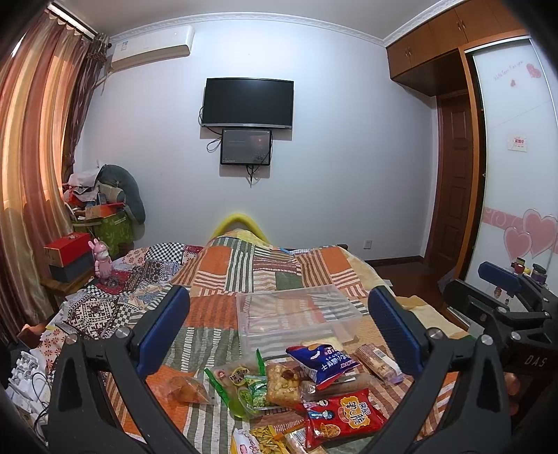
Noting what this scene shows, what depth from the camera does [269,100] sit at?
1520 mm

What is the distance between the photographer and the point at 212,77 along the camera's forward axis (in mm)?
1445

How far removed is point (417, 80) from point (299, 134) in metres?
1.459

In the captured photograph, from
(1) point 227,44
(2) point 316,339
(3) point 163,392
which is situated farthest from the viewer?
(1) point 227,44

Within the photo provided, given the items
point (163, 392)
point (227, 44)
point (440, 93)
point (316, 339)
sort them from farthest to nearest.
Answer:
1. point (440, 93)
2. point (227, 44)
3. point (316, 339)
4. point (163, 392)

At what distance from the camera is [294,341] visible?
0.389 meters

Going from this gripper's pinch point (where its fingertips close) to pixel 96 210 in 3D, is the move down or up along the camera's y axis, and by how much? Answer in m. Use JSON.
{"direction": "up", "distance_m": 0.146}

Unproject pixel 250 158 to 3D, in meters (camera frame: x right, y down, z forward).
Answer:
(-0.227, -0.526, 1.604)

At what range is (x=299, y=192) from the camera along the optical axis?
1816mm

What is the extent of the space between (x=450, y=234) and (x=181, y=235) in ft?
8.775

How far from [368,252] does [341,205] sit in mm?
620

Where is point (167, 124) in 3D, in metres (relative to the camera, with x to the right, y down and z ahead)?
(-0.947, -0.858, 1.489)

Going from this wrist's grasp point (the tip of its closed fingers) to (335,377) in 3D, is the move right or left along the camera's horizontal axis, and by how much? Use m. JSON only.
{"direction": "right", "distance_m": 0.083}

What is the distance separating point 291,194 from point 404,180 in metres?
1.240

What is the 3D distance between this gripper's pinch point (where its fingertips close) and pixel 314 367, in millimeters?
239

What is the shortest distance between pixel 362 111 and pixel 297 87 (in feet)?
2.154

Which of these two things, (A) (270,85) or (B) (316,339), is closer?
(B) (316,339)

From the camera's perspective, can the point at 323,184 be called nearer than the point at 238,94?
No

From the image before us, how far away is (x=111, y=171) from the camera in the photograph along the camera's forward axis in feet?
4.446

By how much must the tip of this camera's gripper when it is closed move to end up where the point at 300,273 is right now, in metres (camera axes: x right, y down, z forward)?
(0.084, 0.160, 0.715)

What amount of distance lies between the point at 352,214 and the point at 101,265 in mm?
1995

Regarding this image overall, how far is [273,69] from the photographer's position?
1505 millimetres

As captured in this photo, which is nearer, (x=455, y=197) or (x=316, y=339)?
(x=316, y=339)

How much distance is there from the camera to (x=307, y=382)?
0.895ft

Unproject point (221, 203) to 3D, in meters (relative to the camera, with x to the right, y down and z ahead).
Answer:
(-0.481, -0.187, 1.735)

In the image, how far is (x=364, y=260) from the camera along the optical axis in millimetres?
2115

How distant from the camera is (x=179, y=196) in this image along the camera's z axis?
1.658 m
